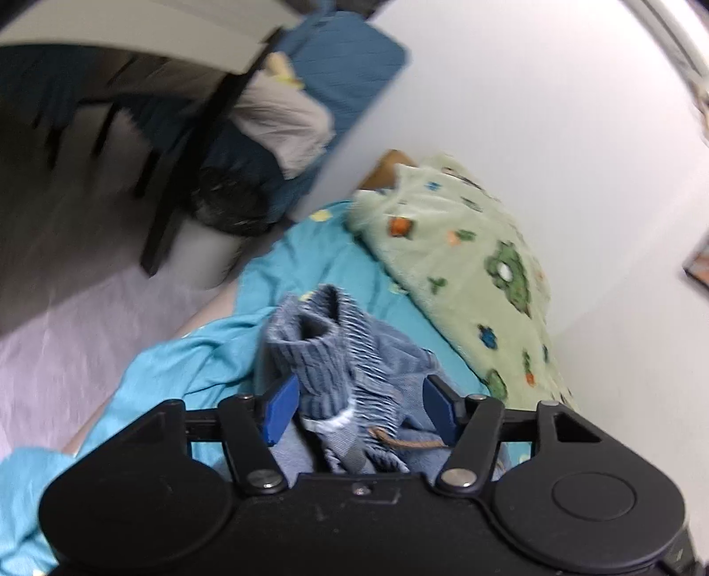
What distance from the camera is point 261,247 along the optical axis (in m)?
1.087

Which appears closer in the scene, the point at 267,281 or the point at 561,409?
the point at 561,409

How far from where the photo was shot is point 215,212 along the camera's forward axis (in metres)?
0.659

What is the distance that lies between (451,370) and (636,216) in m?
1.159

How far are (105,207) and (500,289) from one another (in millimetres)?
1084

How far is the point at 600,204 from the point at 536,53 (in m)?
0.627

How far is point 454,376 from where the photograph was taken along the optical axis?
1.835 feet

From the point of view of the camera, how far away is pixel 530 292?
76.4 centimetres

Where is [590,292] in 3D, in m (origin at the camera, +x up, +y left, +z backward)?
(0.049, -0.976, -1.169)

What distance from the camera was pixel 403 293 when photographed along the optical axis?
62.7cm

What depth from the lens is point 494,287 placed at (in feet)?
2.233

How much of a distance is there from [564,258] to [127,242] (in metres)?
1.498

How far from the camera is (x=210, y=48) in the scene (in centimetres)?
32.8

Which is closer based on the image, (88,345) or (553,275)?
(88,345)

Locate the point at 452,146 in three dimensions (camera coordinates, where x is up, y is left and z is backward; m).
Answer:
(0.552, -0.313, -1.034)

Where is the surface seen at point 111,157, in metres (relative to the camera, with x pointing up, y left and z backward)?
(0.521, 0.895, -0.829)

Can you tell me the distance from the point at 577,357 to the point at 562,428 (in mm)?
1297

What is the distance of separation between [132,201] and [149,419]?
103.4cm

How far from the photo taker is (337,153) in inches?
43.90

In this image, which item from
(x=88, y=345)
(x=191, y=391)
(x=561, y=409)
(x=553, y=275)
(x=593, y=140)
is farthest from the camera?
(x=553, y=275)

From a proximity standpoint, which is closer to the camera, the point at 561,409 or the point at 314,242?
the point at 561,409

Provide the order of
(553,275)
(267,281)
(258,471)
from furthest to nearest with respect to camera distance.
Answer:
(553,275) > (267,281) > (258,471)

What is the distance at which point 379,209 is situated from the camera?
61.7cm
